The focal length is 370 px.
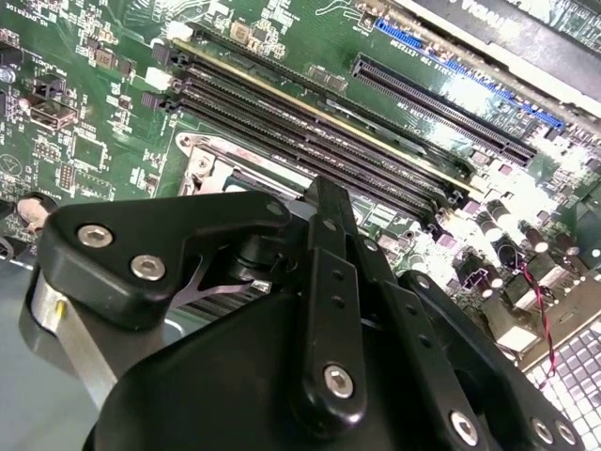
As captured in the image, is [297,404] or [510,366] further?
[510,366]

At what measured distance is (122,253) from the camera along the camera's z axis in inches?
2.88

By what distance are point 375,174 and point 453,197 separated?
0.124 ft

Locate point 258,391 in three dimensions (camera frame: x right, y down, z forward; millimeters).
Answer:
(-7, 29, 65)

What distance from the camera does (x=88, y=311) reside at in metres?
0.071

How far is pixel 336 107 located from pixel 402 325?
0.106 metres

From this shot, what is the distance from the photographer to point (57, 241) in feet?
0.226

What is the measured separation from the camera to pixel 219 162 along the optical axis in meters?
0.183

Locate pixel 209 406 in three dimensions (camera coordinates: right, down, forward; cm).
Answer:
(-1.4, 2.9, 5.9)

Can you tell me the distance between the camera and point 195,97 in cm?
17.3

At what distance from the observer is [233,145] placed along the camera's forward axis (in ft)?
0.601

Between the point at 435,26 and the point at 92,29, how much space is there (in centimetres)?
14.8

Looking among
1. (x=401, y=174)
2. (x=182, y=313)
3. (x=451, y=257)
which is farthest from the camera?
(x=182, y=313)

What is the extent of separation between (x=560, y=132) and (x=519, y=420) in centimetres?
13.9

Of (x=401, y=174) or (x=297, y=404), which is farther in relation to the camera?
(x=401, y=174)

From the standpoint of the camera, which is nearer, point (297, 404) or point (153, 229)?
point (297, 404)

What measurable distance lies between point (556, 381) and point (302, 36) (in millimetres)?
202

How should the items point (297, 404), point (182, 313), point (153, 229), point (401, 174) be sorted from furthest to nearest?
1. point (182, 313)
2. point (401, 174)
3. point (153, 229)
4. point (297, 404)

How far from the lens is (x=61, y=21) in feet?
0.530

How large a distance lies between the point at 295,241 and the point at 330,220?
16mm

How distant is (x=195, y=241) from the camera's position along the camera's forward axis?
0.090 m

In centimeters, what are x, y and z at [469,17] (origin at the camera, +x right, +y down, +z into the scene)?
(4.1, -4.9, 8.8)

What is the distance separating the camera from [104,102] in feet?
0.588
